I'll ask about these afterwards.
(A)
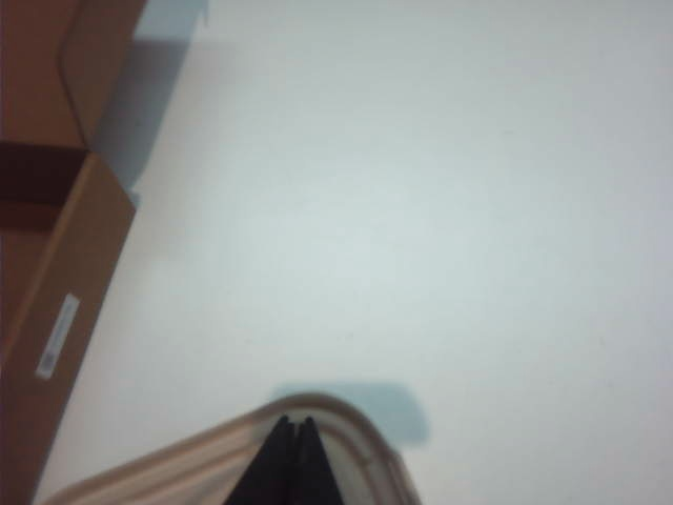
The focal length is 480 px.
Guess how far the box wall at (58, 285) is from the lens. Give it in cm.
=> 24.8
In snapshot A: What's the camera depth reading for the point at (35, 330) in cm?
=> 23.3
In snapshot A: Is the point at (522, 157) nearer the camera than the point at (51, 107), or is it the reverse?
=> point at (51, 107)
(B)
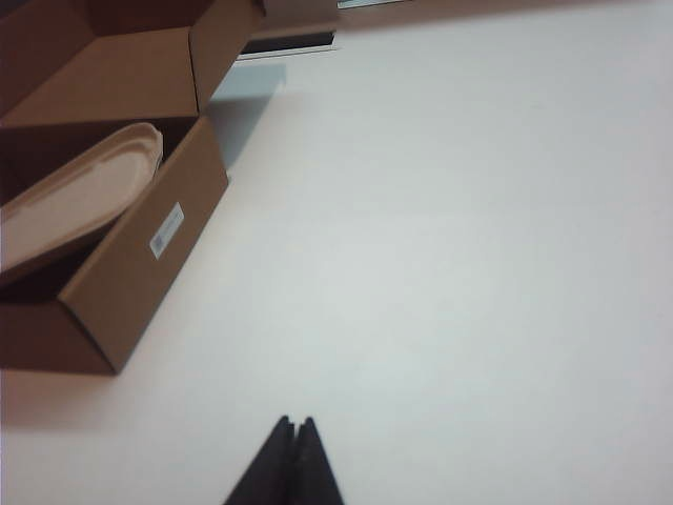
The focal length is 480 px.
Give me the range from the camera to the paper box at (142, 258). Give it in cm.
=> 27.3
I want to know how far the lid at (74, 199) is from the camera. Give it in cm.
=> 34.4
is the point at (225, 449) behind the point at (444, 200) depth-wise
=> No.
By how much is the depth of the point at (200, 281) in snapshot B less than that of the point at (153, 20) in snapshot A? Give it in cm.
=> 10.0
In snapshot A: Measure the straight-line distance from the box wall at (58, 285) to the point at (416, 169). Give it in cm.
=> 22.8
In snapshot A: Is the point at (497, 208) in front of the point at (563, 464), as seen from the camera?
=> No.
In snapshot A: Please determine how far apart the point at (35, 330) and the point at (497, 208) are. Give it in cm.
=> 27.4
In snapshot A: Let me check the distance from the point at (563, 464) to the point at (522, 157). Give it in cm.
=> 19.7
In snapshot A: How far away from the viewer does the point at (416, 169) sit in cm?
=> 33.3
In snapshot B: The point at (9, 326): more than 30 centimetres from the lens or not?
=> No.
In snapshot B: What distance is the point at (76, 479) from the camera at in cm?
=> 22.5
